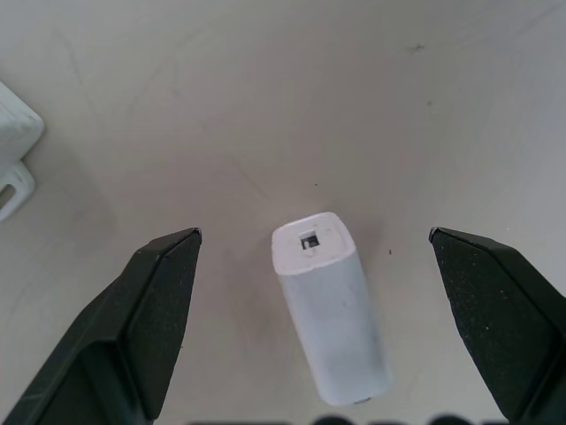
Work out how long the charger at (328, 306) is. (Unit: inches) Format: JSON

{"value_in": 2}

